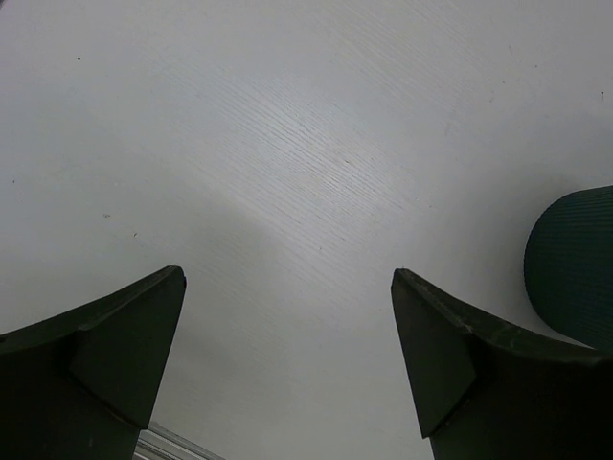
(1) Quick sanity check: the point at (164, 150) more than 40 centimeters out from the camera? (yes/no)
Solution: No.
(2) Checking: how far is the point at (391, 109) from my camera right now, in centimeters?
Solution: 36.2 centimeters.
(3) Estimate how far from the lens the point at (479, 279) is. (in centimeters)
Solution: 38.6 centimeters.
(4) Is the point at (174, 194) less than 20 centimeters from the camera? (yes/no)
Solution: No.
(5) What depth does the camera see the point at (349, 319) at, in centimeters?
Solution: 36.2 centimeters.
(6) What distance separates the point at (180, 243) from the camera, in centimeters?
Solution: 33.0 centimeters.
